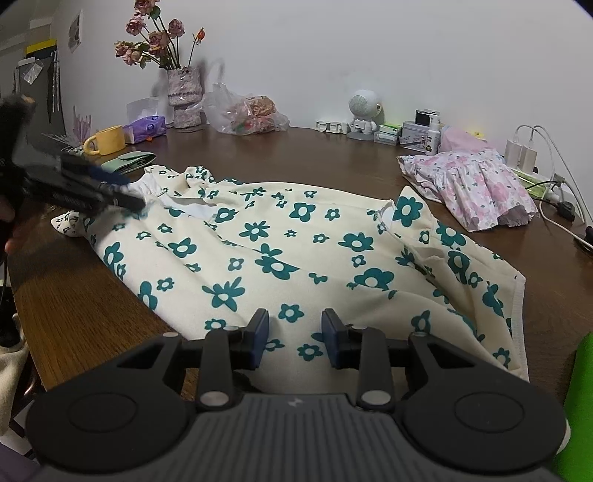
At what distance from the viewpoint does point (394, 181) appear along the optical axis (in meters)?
0.395

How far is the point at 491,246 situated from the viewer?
254 mm

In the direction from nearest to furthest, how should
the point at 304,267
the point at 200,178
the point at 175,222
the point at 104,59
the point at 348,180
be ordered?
the point at 304,267 → the point at 175,222 → the point at 200,178 → the point at 348,180 → the point at 104,59

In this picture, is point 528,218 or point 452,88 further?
point 452,88

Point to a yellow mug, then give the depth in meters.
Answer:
(105,141), 0.638 meters

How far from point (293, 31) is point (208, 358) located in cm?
85.9

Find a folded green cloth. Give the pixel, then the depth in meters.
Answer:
(130, 161), 0.471 meters

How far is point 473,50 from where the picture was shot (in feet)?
1.377

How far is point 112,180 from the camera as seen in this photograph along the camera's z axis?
0.264 m

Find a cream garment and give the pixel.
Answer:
[281,252]

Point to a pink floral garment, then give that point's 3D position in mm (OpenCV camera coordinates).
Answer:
(470, 185), at (221, -88, 302)

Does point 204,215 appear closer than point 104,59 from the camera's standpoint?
Yes

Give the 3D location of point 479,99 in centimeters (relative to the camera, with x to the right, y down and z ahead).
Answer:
(42.7, -36.5, 48.0)

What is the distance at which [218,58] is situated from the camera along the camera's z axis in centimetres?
77.0

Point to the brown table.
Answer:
(334, 155)

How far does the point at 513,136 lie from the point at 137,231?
75.7 cm

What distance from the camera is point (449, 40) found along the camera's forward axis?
43.8 cm

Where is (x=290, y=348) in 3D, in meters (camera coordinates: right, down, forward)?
(-0.005, 0.049, 0.136)

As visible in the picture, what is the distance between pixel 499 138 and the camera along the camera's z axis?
0.499 metres

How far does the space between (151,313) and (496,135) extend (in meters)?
0.743

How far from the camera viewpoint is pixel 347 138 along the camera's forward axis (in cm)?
63.9

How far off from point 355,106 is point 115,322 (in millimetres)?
655
